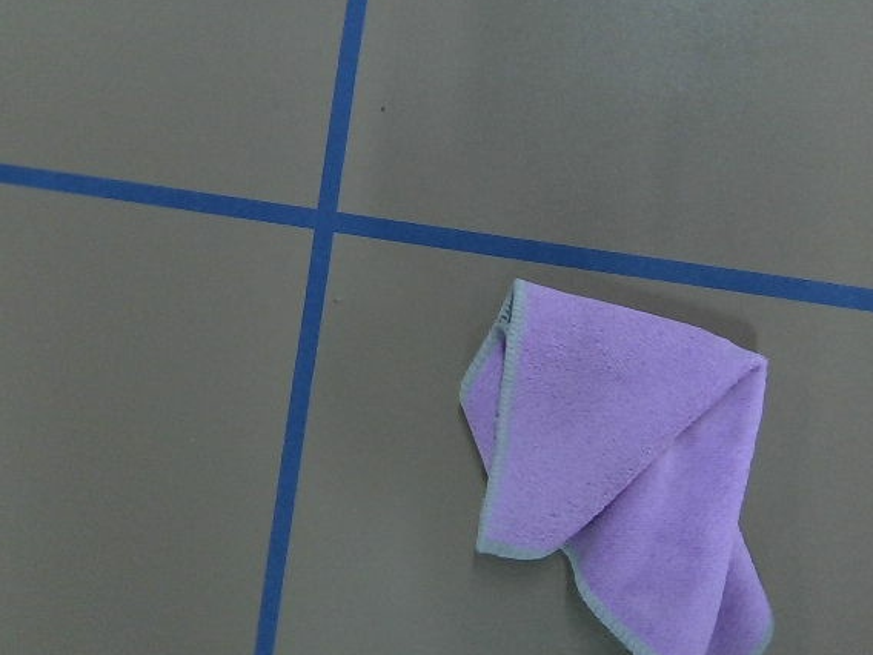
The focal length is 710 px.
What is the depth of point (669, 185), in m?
0.33
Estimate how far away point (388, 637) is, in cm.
35.6
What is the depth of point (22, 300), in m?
0.37
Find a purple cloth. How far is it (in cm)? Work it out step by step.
Position in the image: (612, 415)
Endpoints: (612, 304), (618, 637)
Span in the image = sqrt((618 - 612)^2 + (637 - 304)^2) = 333 px
Physical span ≈ 14.1 cm
Distance from the camera = focal length * physical span / span in the image = 710 * 14.1 / 333 = 30.1 cm
